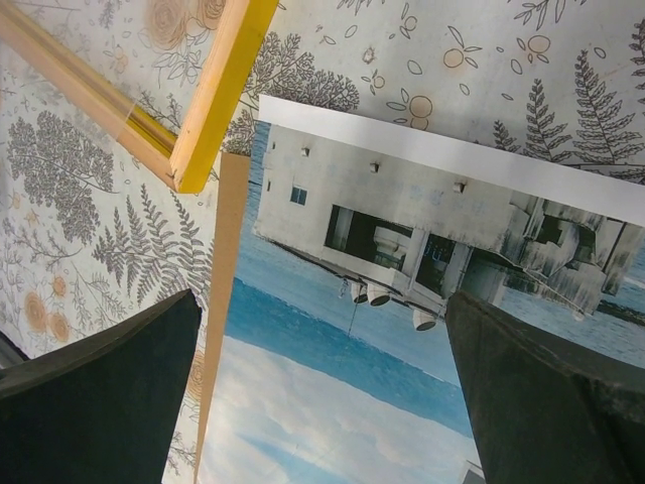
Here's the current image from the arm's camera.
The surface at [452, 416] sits 0.207 meters from the camera.
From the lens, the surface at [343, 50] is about 0.215 meters away.
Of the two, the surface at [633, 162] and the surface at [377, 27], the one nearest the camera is the surface at [633, 162].
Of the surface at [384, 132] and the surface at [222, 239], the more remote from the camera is the surface at [222, 239].
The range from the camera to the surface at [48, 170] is 0.363 meters.
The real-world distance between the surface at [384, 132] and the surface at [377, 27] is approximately 0.050 meters.
